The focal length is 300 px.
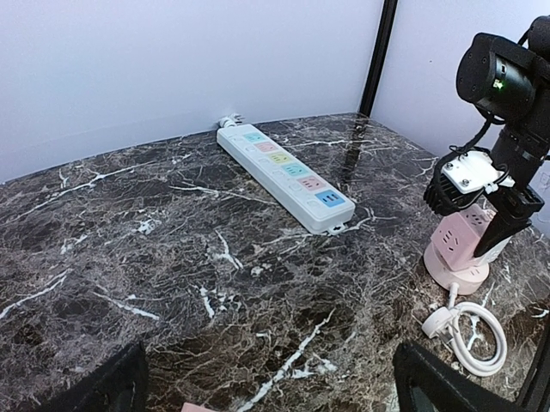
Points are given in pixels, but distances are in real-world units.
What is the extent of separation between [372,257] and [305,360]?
0.576 ft

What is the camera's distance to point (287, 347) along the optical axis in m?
0.264

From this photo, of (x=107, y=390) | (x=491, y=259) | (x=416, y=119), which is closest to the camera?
(x=107, y=390)

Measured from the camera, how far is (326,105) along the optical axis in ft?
2.684

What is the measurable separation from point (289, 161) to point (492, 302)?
391 mm

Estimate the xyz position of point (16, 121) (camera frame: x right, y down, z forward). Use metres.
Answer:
(-0.458, -0.157, 0.385)

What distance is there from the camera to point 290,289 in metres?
0.320

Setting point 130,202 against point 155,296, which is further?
point 130,202

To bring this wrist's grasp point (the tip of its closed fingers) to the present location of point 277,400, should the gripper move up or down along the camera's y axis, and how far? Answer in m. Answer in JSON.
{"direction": "down", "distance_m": 0.115}

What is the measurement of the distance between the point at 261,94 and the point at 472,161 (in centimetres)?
53.8

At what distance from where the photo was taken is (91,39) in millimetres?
396

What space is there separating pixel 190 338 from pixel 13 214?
356mm

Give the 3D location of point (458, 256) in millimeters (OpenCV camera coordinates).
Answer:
(226, 58, 298)

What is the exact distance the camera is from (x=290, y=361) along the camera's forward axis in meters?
0.252

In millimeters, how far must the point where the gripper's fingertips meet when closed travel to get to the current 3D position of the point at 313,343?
199

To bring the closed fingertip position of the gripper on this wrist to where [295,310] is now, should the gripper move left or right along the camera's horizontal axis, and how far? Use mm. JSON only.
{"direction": "right", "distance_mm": 26}

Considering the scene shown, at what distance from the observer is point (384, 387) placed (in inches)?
9.16

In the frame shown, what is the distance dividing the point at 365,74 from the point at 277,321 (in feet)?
2.701

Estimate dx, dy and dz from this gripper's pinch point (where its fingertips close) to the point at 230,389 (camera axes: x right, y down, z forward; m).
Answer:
(-0.035, 0.106, 0.131)

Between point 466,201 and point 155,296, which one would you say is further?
point 155,296

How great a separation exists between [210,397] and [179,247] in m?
0.186

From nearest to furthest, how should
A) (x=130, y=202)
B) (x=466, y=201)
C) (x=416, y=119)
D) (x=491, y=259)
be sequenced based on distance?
(x=466, y=201), (x=491, y=259), (x=130, y=202), (x=416, y=119)

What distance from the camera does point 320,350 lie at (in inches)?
10.37

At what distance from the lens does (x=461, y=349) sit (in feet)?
0.823

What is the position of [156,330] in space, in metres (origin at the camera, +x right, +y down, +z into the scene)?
(-0.109, 0.121, 0.258)

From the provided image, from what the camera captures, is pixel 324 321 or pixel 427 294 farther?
pixel 427 294

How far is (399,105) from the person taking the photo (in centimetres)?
82.5
